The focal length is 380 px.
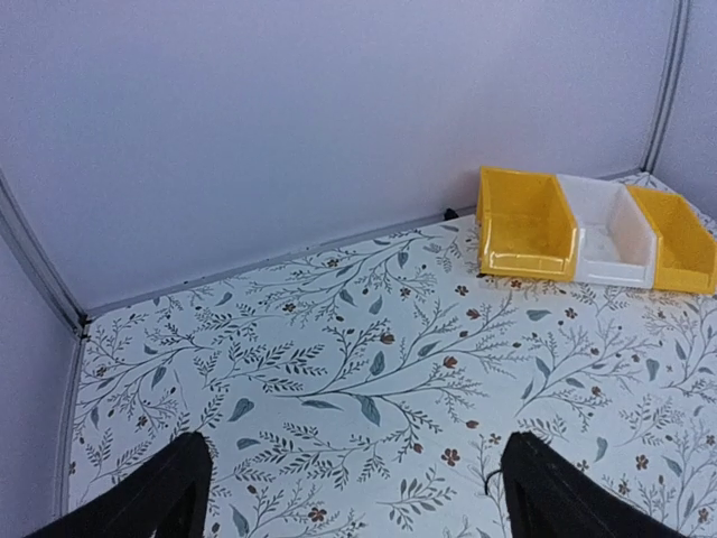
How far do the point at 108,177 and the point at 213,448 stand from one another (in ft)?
1.11

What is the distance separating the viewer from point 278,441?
332 millimetres

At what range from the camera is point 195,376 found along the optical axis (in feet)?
1.28

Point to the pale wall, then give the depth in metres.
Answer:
(280, 112), 0.428 metres

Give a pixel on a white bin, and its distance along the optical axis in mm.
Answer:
(605, 230), 521 mm

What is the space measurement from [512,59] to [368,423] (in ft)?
1.68

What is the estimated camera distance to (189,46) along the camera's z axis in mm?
345

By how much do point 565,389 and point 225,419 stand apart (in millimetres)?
350

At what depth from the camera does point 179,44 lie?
339 millimetres

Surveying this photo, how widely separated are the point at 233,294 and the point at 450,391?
298 millimetres

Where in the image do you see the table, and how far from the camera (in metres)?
[336,336], 0.423 metres

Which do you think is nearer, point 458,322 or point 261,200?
point 458,322

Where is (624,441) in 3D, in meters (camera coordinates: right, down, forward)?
(0.266, 0.175, 0.285)

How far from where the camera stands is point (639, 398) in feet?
1.03

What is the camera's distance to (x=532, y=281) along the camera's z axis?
460 mm

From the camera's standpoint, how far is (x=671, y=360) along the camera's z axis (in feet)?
1.11

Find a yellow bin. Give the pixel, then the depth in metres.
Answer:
(524,224), 0.542 metres

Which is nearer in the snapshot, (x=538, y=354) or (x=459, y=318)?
(x=538, y=354)

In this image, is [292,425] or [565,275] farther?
[565,275]

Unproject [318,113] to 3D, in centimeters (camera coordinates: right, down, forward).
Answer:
(-4.5, -18.4, 44.4)

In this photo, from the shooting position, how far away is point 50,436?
34.0 centimetres
